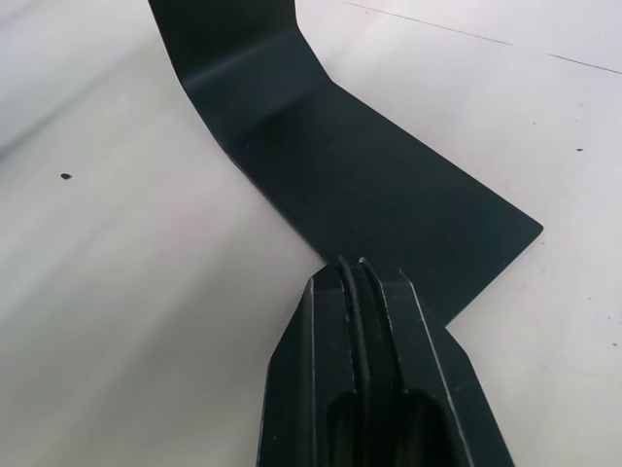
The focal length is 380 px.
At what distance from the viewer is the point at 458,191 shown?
0.399 ft

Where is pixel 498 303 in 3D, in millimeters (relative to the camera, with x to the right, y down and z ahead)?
(53, 21, 106)

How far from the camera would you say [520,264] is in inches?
4.42

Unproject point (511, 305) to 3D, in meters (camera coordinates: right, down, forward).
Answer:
(0.057, 0.021, 0.107)

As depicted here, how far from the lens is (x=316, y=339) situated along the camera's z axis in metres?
0.063

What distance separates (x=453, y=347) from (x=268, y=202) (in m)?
0.086

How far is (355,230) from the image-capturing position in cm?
11.2

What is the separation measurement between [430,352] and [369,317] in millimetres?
11

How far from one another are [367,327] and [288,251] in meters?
0.060

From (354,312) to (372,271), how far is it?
0.012 m

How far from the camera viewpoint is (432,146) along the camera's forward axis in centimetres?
13.7

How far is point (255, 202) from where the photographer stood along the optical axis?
0.450 ft

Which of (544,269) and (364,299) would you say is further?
(544,269)

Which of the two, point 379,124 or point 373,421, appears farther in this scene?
point 379,124

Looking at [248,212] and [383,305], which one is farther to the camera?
[248,212]

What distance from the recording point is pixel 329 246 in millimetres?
110

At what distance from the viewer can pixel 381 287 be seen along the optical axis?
71mm

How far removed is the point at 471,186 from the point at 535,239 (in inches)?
0.99

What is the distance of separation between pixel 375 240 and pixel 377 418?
2.25 inches

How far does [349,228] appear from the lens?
0.113 m

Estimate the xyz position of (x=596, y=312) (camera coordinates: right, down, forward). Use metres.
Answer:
(0.083, 0.024, 0.109)
